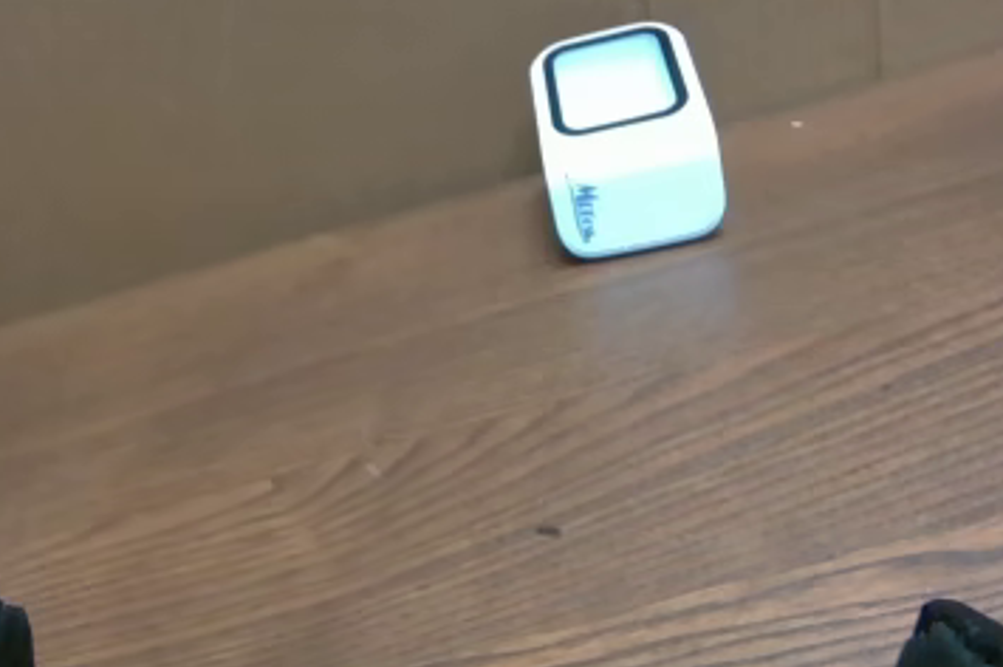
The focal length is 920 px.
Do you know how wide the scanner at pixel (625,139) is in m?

My estimate is 0.089 m.

